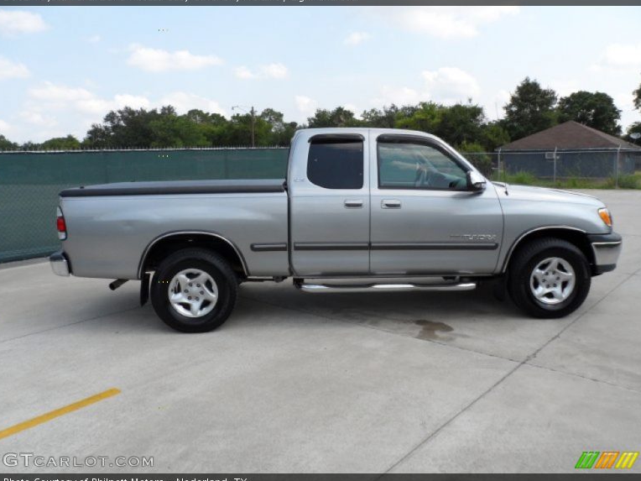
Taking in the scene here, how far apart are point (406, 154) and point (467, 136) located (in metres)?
45.5

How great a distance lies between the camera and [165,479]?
319 cm

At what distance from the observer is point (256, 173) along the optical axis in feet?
47.2

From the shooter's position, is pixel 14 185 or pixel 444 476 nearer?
pixel 444 476

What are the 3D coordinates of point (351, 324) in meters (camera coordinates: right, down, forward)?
(0.31, 0.85, 5.85)

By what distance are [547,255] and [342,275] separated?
205 centimetres

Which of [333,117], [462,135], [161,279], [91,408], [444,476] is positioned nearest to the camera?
[444,476]

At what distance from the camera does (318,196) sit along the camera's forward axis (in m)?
5.61

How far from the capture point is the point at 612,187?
79.2 feet

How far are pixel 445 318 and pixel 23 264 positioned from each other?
23.3 ft

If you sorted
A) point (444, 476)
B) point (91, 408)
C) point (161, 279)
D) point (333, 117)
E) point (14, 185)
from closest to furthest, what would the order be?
point (444, 476), point (91, 408), point (161, 279), point (14, 185), point (333, 117)

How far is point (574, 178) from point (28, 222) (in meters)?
23.6

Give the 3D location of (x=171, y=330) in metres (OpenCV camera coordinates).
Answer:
(-1.49, 0.90, 5.81)

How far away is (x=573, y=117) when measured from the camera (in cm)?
7097

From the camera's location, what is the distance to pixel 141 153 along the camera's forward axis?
1175 centimetres

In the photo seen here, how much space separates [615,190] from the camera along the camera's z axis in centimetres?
2319

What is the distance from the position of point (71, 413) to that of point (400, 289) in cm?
308

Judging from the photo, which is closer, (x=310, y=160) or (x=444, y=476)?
(x=444, y=476)

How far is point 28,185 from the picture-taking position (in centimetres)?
1024

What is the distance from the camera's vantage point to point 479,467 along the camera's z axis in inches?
128

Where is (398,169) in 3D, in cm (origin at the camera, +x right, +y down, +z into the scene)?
(79, -71, 582)

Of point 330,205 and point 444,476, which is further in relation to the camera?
point 330,205

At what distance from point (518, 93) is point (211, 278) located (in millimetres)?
64620
